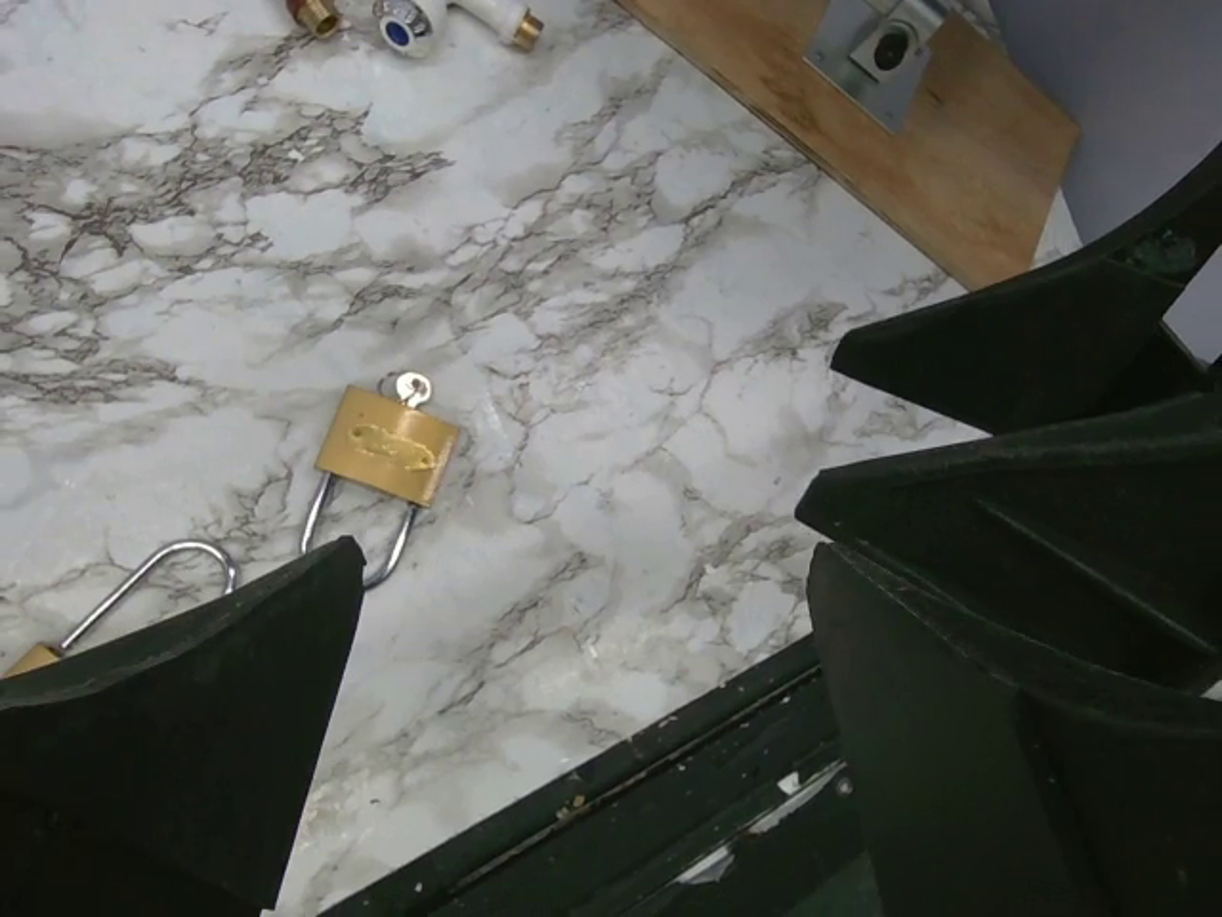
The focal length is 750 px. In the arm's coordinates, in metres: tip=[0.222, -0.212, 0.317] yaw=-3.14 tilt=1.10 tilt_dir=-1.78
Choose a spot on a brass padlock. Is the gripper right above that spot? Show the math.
Brass padlock: pixel (388, 447)
Spot straight below the gripper: (403, 589)
Offset right in the image ≈ -0.014 m
Offset up in the image ≈ 0.077 m
Image right, in the arm's axes = (cos(yaw), sin(yaw)) = (cos(-3.14), sin(-3.14)) = (-1.000, -0.002)
Image up, in the arm's axes = (-sin(yaw), cos(yaw)) = (0.002, -1.000)
Move = offset right × image right + offset up × image up = -0.014 × (-1.000, -0.002) + 0.077 × (0.002, -1.000) = (0.014, -0.077) m
Target = tip + move = (0.222, -0.212) + (0.014, -0.077) = (0.236, -0.289) m
Distance to move = √(0.014² + (-0.077)²) = 0.078 m
Lined up (within 0.02 m)? 0.078 ≥ 0.02, so no
